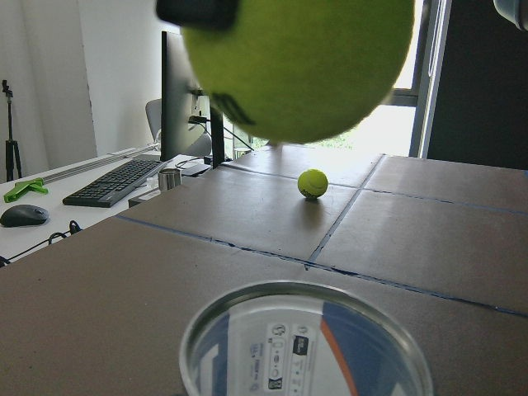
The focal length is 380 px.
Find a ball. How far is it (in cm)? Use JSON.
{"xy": [297, 58], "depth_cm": 11.3}
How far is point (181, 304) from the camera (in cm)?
48.9
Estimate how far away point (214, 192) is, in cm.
89.5
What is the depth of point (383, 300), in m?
0.502
